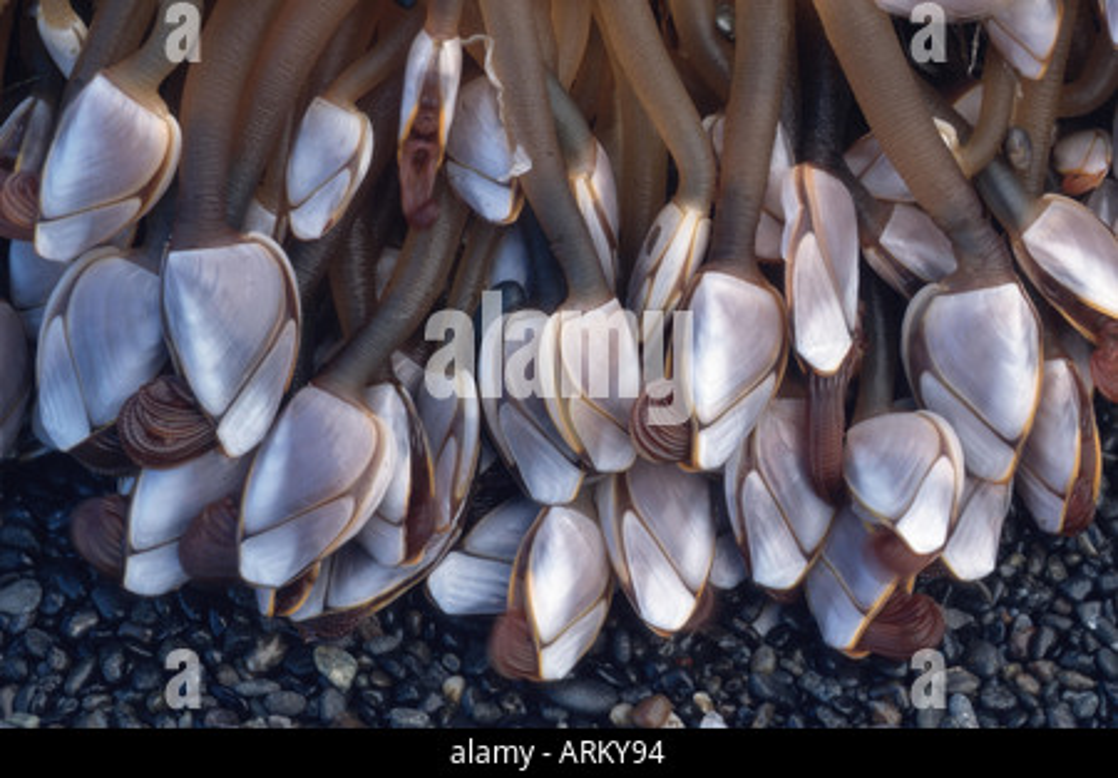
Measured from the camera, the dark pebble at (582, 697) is 33.9 cm away.
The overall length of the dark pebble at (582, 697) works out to 1.2 cm.
